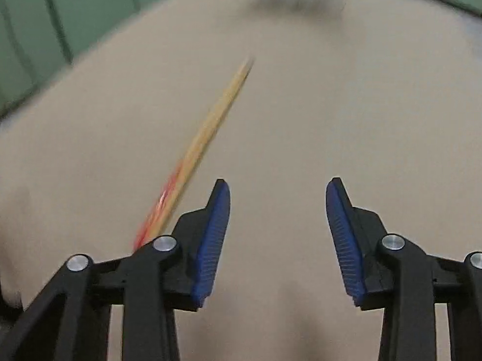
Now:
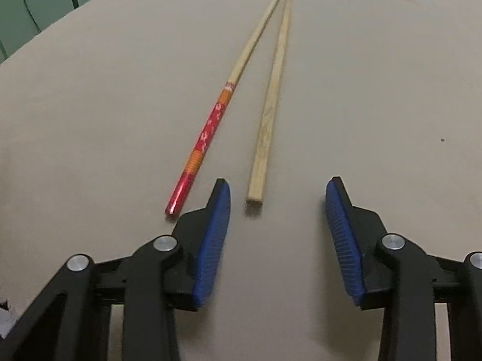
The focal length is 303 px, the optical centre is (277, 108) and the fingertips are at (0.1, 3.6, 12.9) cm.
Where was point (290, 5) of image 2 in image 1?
[255, 52]
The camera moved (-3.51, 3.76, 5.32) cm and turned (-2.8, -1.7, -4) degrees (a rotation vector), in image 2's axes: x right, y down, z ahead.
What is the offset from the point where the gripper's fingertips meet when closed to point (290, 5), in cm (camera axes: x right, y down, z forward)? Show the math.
Same point in image 1: (255, 52)
Lens distortion: too large to triangulate
Depth ≈ 28.2 cm
Right of the camera ≈ 1.3 cm
Down from the camera ≈ -10.0 cm
Offset = (right, down, depth) - fingertips = (1.3, -10.0, 28.2) - (0.1, 3.6, 12.9) = (1.2, -13.6, 15.3) cm
Would closing now pinch that exact spot? no
